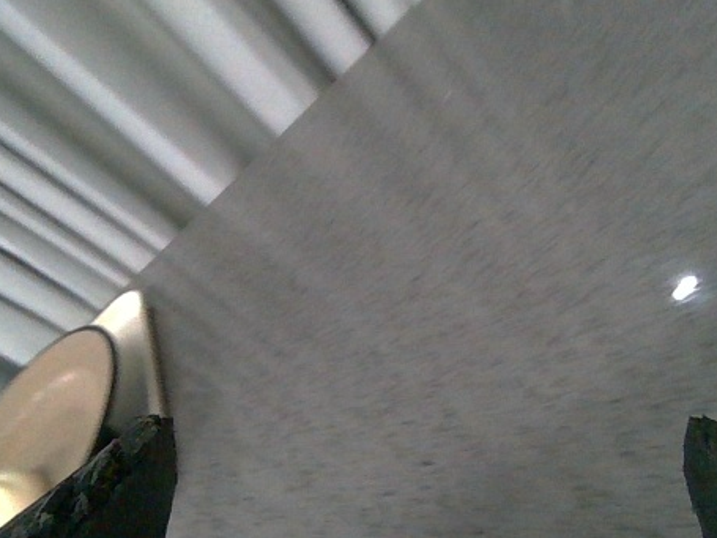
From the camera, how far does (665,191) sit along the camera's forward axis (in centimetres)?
27.8

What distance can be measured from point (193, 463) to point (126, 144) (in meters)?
0.32

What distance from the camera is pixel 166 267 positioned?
590mm

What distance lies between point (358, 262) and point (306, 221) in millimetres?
93

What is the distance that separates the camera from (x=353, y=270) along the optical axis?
394 millimetres

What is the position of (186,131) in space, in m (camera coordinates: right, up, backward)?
(-0.155, 0.124, -0.573)

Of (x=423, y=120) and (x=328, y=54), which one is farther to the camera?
(x=328, y=54)

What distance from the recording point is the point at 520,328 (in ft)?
0.93

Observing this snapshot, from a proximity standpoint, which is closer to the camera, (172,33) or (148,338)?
(148,338)

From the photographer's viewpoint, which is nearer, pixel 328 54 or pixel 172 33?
pixel 172 33

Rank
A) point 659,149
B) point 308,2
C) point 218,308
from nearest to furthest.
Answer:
point 659,149
point 218,308
point 308,2

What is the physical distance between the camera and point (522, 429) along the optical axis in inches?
9.82

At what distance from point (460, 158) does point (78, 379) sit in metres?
0.32

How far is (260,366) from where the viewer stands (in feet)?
1.29

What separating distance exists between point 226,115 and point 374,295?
1.044 ft

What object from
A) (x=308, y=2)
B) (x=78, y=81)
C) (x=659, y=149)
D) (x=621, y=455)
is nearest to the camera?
(x=621, y=455)

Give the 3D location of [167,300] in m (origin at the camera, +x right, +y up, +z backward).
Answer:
(-0.165, -0.027, -0.543)

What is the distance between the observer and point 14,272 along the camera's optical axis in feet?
1.84

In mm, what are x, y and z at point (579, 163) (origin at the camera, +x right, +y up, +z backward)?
(114, 54, -325)

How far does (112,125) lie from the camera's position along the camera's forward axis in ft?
1.80

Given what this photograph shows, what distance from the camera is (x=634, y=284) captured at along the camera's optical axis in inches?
10.21

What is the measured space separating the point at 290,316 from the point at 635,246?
21.7cm

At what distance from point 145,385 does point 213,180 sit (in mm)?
215
